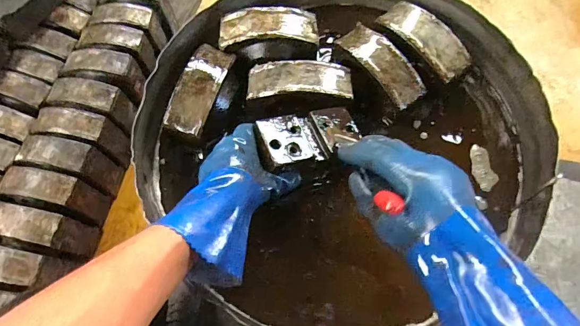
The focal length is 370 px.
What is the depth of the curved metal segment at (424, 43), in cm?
57.3
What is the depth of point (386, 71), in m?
0.548
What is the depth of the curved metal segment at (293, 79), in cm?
55.4
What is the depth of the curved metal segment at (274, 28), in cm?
59.1
